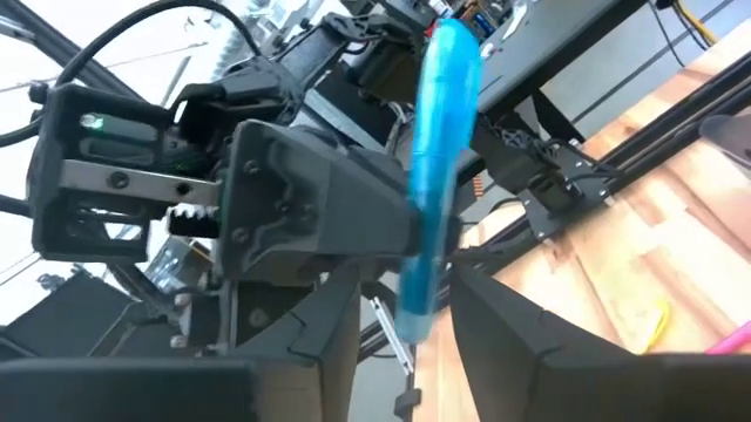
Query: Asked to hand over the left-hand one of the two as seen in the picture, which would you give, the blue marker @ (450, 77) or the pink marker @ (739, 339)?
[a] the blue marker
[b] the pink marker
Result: a
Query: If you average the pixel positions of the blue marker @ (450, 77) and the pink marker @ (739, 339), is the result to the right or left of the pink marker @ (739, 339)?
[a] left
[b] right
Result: a
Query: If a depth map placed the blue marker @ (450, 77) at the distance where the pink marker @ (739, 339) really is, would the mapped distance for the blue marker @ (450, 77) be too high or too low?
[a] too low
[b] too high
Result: b
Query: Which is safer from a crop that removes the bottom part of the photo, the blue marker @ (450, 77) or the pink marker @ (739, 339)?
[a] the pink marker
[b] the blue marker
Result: b
